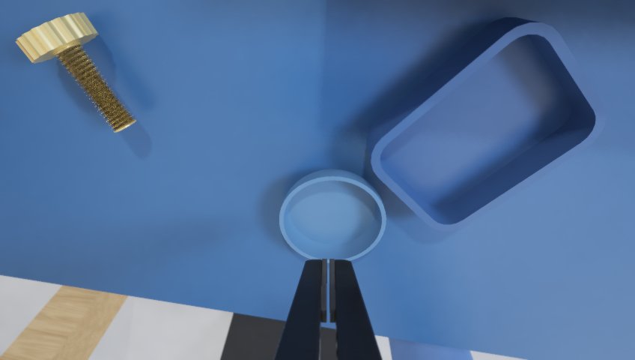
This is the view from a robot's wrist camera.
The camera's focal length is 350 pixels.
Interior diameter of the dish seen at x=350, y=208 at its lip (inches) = 2 inches
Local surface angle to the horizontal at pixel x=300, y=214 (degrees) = 0 deg
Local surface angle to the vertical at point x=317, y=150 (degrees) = 90 deg
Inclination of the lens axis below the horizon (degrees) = 60 deg
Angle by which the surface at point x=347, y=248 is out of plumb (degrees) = 12 deg
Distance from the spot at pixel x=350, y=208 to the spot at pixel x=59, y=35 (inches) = 6 inches
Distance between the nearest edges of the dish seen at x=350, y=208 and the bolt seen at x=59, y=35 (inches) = 3 inches
